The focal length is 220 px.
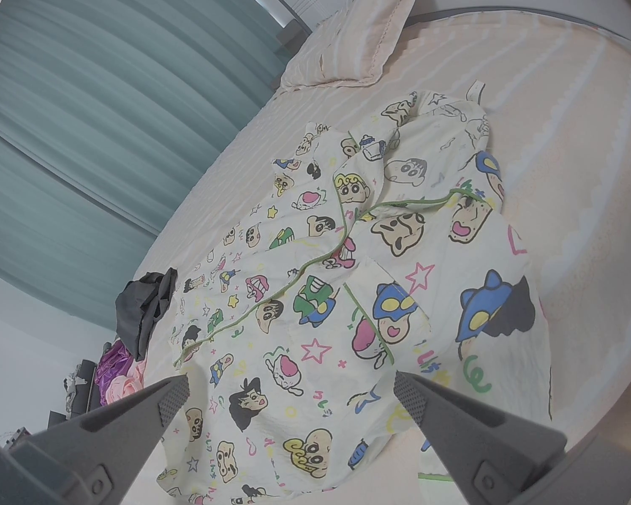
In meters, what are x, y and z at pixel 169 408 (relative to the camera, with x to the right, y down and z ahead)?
(-0.057, 0.062, 0.062)

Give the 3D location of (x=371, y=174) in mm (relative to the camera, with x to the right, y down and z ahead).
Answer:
(61, -83, 229)

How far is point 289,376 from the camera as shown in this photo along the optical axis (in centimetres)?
18.6

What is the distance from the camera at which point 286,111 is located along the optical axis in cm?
68.0

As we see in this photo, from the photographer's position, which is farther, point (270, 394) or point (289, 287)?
point (289, 287)

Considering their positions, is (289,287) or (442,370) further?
(289,287)

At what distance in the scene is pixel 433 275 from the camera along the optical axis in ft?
0.488

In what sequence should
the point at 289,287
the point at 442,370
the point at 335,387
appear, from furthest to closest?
the point at 289,287, the point at 335,387, the point at 442,370

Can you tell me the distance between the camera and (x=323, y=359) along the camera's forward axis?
0.176 m

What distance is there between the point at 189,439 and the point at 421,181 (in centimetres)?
43.8

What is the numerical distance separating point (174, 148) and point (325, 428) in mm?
1682

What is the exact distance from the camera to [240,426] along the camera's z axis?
17.2 centimetres

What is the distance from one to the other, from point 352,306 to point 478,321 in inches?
4.02

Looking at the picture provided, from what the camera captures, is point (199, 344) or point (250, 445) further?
point (199, 344)

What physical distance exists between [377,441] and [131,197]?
1883 millimetres

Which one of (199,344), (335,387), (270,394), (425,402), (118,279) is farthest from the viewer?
(118,279)

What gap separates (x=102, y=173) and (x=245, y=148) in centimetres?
126.2

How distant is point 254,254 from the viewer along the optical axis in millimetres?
321

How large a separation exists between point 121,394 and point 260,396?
0.495 m

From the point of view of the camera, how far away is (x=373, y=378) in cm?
14.6

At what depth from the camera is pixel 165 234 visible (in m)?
1.103

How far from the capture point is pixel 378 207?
0.646 feet

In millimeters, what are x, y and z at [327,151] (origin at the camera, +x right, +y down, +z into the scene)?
(18, -133, 277)
